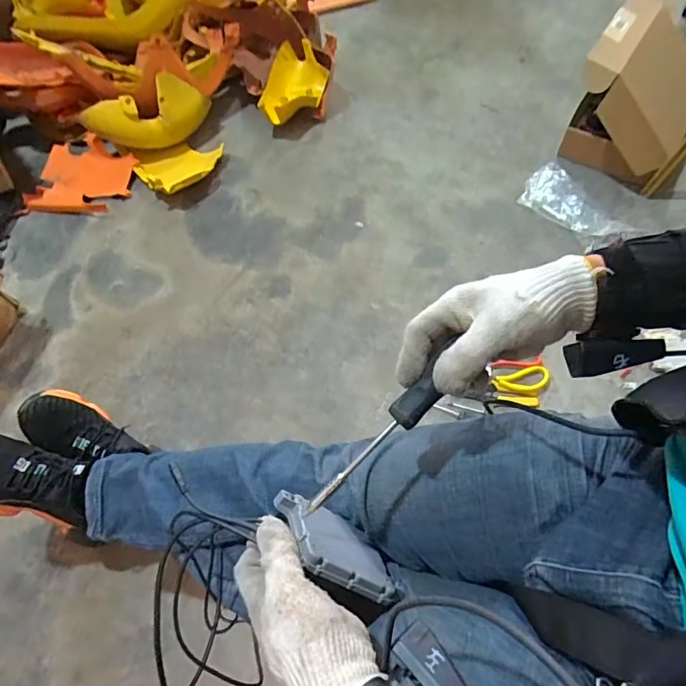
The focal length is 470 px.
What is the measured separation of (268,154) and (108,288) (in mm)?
537

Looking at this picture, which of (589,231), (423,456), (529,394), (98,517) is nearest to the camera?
(423,456)

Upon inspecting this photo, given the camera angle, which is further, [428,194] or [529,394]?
[428,194]

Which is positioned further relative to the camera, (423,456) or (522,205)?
(522,205)

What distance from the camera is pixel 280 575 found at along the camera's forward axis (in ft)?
1.14

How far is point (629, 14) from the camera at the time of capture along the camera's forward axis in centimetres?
110.0

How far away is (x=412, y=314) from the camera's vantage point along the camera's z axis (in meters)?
1.06

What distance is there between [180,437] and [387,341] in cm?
46.4

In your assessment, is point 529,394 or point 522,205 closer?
point 529,394

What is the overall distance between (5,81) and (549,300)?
52.84 inches

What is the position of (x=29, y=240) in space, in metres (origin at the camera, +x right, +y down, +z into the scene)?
(-0.767, -0.251, 1.150)

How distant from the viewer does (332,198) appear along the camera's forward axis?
1.18 meters

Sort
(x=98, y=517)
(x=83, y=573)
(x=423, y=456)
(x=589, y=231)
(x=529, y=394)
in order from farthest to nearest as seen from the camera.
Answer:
(x=589, y=231) > (x=529, y=394) > (x=83, y=573) > (x=98, y=517) > (x=423, y=456)

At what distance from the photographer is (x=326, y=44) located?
3.990 ft

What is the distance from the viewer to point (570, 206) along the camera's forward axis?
43.89 inches

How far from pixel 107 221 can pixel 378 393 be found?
78.0 cm

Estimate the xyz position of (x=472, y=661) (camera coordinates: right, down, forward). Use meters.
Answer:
(0.095, 0.235, 0.347)

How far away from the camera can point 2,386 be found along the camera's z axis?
0.96 meters

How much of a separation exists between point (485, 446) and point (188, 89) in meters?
1.15

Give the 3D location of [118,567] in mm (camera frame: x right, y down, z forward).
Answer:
(-389, 389, 814)

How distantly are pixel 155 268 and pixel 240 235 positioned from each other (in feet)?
0.70

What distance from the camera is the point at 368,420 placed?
3.064 ft

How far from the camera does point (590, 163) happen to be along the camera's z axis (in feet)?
3.94
